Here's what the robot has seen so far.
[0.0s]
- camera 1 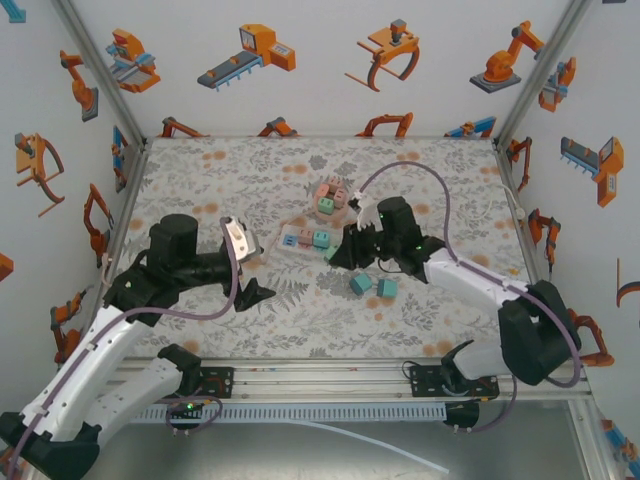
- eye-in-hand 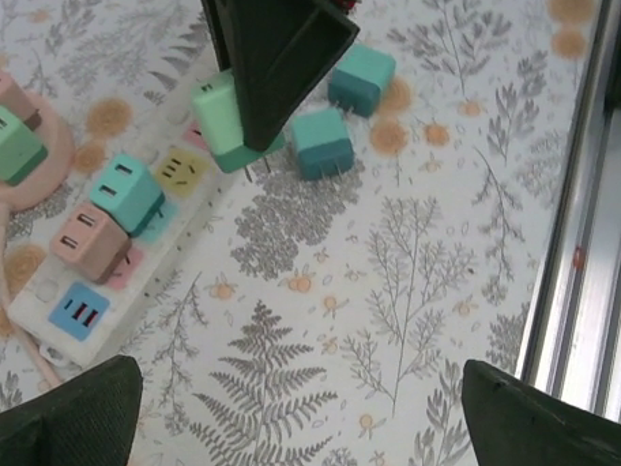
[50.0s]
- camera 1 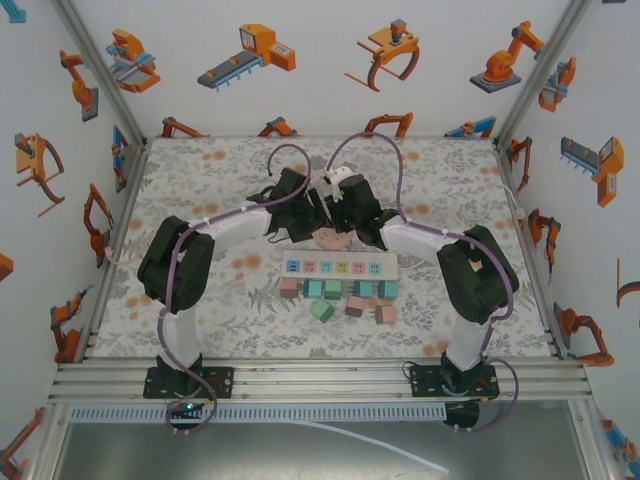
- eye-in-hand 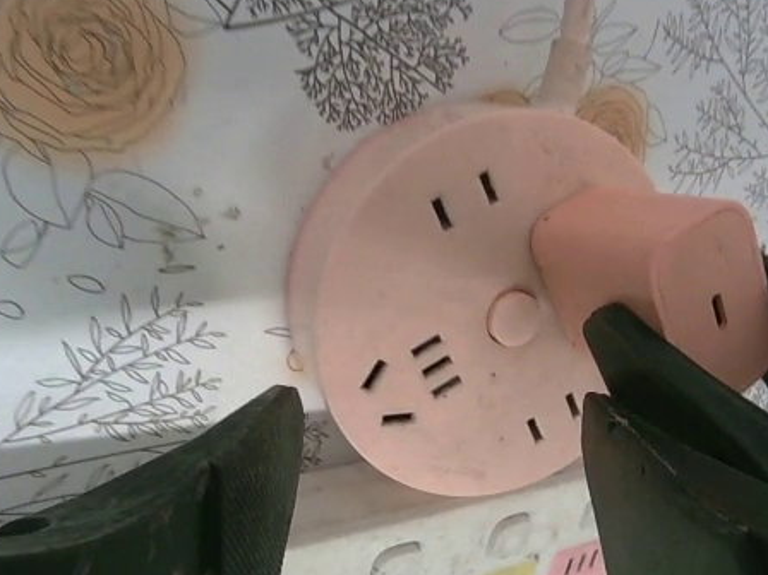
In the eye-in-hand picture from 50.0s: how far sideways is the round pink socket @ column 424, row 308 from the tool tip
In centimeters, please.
0.4 cm left

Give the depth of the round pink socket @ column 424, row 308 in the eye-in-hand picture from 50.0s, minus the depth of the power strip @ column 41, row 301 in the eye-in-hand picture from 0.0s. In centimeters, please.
-22.4 cm

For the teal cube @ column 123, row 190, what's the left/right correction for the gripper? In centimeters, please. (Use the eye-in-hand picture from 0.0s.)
11.7 cm left

